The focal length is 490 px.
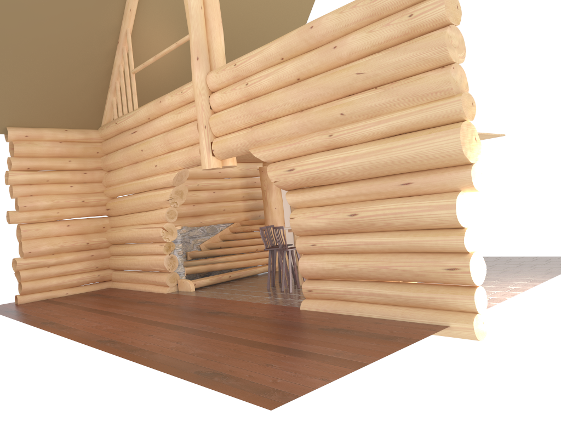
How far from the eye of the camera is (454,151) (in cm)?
579

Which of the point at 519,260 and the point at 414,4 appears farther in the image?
the point at 519,260

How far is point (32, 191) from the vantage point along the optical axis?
40.3 ft

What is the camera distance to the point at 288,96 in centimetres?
782

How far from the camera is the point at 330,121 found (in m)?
7.26

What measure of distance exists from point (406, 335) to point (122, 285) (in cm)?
918

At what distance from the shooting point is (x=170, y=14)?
1278 centimetres

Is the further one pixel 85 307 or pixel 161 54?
pixel 161 54

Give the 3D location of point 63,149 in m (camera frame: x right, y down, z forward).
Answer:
(-5.70, -1.59, 12.77)

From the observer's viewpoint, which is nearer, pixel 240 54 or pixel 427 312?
pixel 427 312

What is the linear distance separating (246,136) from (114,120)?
5734 millimetres

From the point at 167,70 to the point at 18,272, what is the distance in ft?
21.9

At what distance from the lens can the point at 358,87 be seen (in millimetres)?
6908

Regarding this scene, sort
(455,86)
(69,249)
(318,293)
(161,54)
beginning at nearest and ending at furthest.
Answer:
(455,86), (318,293), (161,54), (69,249)

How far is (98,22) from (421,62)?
886cm

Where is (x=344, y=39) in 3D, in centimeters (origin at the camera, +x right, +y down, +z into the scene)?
(92, -247, 704)

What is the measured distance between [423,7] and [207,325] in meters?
5.32

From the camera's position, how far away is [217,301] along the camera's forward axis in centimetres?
940

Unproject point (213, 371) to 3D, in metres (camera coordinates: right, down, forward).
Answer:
(-0.71, 1.70, 5.14)

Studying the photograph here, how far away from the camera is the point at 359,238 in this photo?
7.01 meters

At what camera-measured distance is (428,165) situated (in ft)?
20.2

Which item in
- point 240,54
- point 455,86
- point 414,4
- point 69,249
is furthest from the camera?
point 240,54

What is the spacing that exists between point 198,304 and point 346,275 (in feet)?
11.2
